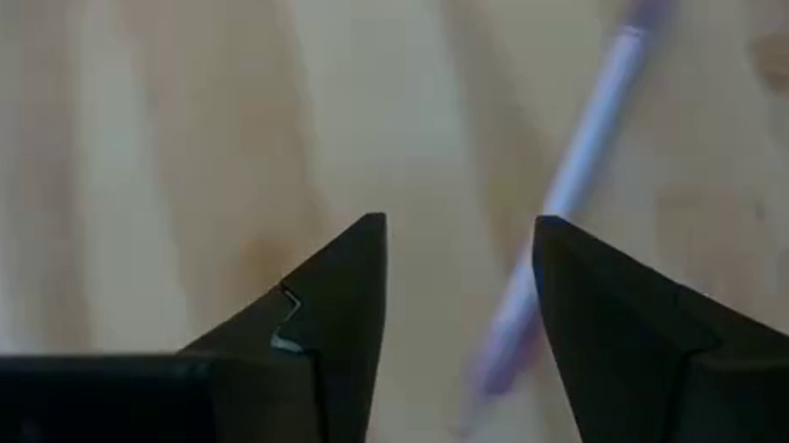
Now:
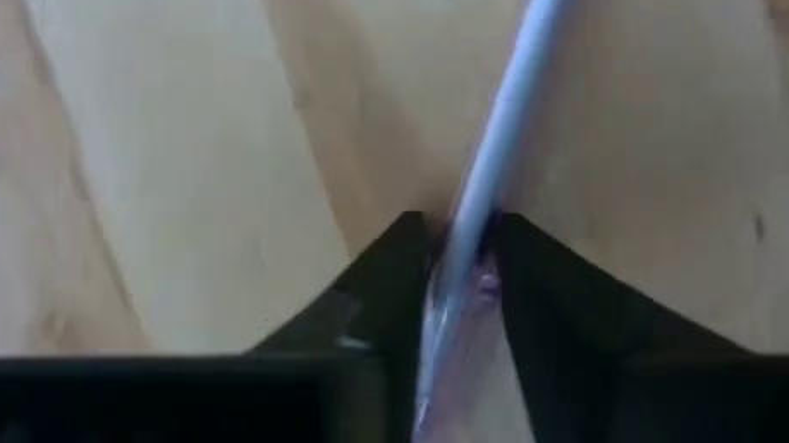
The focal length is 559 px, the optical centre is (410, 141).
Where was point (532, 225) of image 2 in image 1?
on the gripper
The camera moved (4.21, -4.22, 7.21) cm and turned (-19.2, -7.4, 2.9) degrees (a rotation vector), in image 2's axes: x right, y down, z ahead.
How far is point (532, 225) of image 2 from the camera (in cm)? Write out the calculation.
In image 1: it moves with the camera, so can't triangulate
Depth by eye ≈ 7.2 cm
